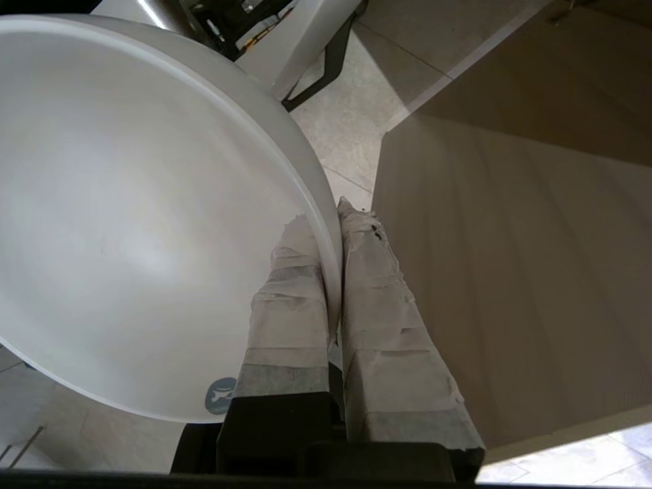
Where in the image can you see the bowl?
[94, 224]

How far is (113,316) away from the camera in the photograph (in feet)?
0.651

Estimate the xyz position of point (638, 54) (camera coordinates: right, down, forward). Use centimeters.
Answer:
(33.7, -20.6, 49.4)

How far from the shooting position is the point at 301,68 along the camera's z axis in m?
0.787

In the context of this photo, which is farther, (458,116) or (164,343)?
(458,116)

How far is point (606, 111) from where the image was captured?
459mm

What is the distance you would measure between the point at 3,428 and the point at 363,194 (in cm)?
199.2

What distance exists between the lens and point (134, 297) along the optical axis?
20.2 centimetres

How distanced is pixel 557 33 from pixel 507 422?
26.33 inches

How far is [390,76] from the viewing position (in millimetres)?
991

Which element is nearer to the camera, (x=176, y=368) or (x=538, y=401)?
(x=176, y=368)

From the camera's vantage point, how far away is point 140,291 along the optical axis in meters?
0.202

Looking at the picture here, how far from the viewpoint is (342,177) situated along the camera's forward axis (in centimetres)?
111.4

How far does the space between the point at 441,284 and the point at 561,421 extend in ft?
0.657

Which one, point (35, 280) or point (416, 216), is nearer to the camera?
point (35, 280)

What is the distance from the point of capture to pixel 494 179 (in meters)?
0.524

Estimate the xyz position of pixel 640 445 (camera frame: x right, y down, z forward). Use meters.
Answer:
(1.046, 0.670, 1.513)

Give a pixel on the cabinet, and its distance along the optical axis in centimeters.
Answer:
(536, 238), 39.4 centimeters

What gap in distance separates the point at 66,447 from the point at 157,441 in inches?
19.05
